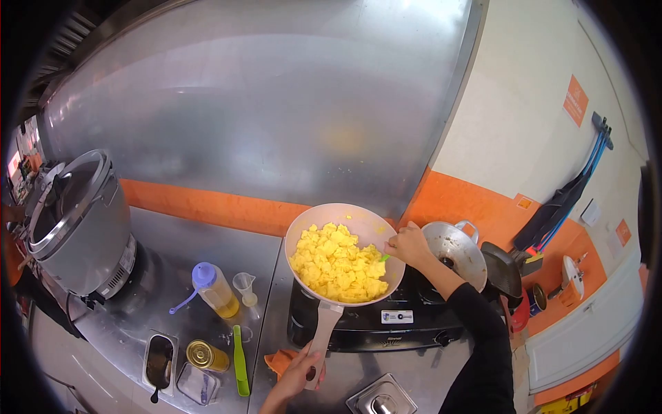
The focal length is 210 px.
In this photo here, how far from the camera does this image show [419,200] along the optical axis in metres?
0.70

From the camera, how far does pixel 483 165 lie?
57.6cm

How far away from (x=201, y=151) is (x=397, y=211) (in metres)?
0.81

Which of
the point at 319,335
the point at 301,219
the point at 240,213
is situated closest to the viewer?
the point at 319,335

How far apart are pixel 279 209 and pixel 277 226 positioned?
0.364ft

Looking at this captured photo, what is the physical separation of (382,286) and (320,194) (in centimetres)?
46.5

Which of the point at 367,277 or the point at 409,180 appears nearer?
the point at 367,277

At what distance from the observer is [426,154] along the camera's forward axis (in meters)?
0.65

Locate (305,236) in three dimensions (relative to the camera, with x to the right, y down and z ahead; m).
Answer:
(-0.069, 0.060, 0.582)

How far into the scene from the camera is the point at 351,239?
0.61m

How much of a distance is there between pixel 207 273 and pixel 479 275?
2.507 ft

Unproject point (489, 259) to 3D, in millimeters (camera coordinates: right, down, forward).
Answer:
(662, 190, 696)

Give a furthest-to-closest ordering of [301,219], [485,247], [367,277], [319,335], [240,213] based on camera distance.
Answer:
[240,213] → [485,247] → [301,219] → [367,277] → [319,335]

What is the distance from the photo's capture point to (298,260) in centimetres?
51.5

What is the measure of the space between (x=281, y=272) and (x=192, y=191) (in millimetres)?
582

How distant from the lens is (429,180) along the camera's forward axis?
0.63 meters

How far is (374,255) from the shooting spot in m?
0.57

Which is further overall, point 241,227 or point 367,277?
point 241,227

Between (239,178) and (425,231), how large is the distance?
27.87 inches

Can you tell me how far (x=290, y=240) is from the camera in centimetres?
53.4

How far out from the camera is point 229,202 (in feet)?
2.86

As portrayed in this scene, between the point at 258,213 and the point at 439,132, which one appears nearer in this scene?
the point at 439,132

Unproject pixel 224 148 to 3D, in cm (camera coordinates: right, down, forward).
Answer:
(-38.3, -23.8, 67.2)
